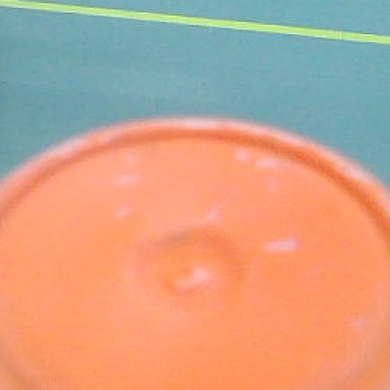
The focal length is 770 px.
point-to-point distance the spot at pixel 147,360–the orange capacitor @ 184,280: 1.0 cm.
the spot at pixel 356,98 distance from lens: 212.1 cm.
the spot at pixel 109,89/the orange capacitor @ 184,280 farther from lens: The spot at pixel 109,89.
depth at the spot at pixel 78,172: 8.9 cm.
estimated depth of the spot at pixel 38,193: 8.7 cm.
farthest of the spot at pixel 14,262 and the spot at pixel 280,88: The spot at pixel 280,88.
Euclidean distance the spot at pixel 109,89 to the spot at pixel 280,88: 47.9 cm.
